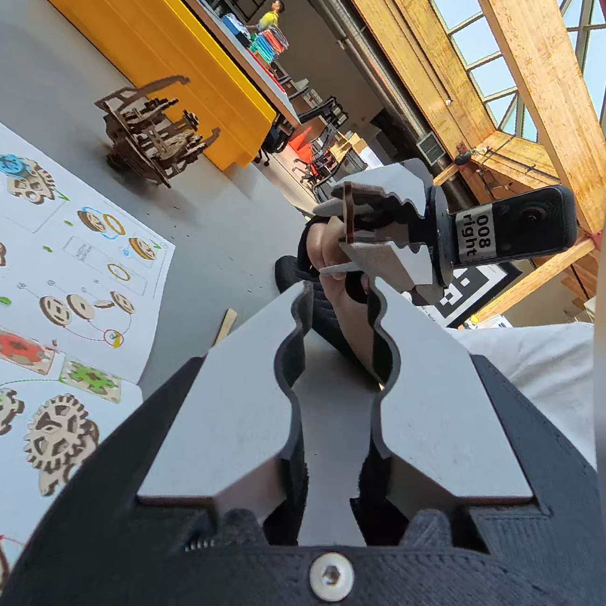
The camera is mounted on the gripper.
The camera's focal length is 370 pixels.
Query: Give the depth of the yellow bin seen at <147, 29> relative to the camera.
Result: 49.1 cm
Query: how far the spot at <259, 84> from the spot at <542, 482>
Result: 179.4 cm
Query: Depth reading at the part-built wooden model seen at <152, 135>?
Result: 32.5 cm
Query: Depth comparison between the instruction booklet seen at <17, 280> and the grey table seen at <41, 63>: which is farther?
Result: the grey table
Query: In this image, is the spot at <55, 287> over 10 cm away from the camera?
Result: yes
